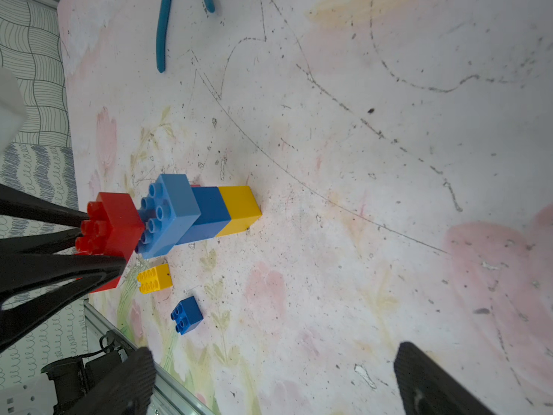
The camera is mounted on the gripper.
Sweeping right in the camera image, does the gripper travel away from or toward the blue-handled pliers at (163, 10)?
Answer:
away from
Viewed in portrait after a clockwise quarter-turn, does the blue-handled pliers at (163, 10) lie toward the bottom or top?
Answer:
top
